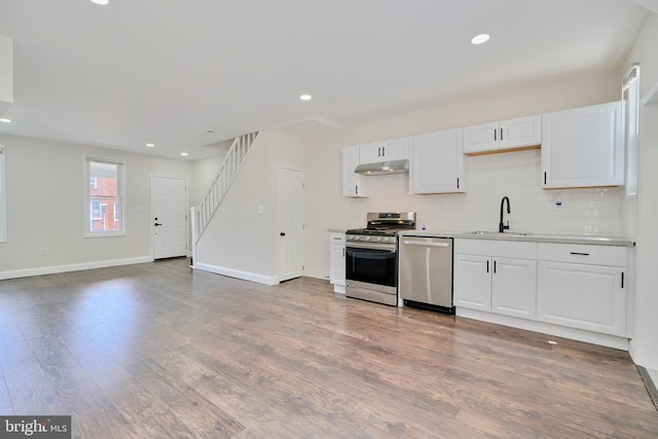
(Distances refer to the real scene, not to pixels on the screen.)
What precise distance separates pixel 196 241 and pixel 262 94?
405 cm

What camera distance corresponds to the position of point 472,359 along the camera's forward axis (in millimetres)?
2521

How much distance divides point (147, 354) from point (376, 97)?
3649 millimetres

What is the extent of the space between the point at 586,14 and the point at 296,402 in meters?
3.43

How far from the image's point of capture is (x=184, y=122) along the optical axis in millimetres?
4859

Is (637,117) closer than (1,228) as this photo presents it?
Yes

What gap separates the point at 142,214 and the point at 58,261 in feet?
6.02

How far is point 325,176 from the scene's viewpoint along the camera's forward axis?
18.0 feet

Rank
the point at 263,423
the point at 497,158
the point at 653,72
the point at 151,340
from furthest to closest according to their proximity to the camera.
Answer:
the point at 497,158, the point at 151,340, the point at 653,72, the point at 263,423

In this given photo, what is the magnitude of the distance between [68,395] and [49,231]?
5523mm

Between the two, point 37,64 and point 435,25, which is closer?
point 435,25

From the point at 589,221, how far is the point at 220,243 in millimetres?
5658

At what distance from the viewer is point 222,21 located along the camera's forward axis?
2.29 metres

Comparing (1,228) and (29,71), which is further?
(1,228)

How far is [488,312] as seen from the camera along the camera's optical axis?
332 cm

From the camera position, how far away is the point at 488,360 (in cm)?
251

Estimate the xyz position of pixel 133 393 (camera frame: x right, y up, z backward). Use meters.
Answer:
(-1.33, -1.18, -2.06)

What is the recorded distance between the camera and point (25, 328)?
3.21 metres

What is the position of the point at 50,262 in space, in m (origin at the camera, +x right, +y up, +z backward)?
(-5.50, -0.85, -6.02)

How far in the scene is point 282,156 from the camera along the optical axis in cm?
530

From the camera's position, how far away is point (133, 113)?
439 centimetres

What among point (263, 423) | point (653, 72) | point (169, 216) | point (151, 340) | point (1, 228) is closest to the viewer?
point (263, 423)

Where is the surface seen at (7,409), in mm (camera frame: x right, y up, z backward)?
(-1996, -1181, -1891)
